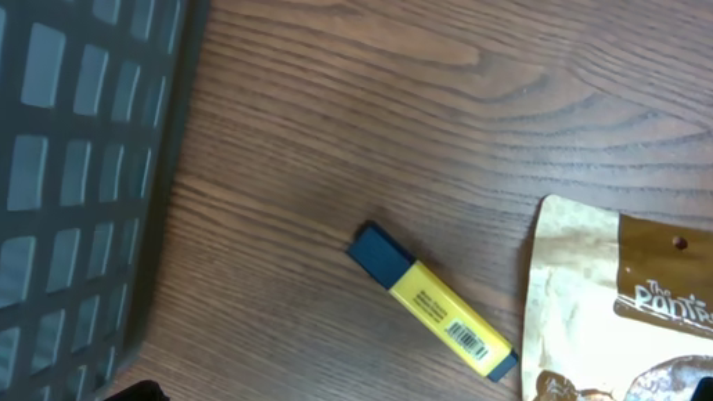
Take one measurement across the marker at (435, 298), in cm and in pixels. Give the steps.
Actual size: about 2.6 cm
Edge pixels: (417, 319), (447, 285)
Size in pixels = sqrt((447 - 417)^2 + (319 - 285)^2) = 45 px
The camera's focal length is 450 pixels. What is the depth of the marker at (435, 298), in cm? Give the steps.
Distance = focal length * actual size / size in pixels = 450 * 2.6 / 45 = 26.0 cm
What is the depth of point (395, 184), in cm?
26.2
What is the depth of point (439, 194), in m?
0.261
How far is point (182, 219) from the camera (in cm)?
27.6
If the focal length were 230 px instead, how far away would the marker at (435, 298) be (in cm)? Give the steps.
Distance = focal length * actual size / size in pixels = 230 * 2.6 / 45 = 13.3 cm
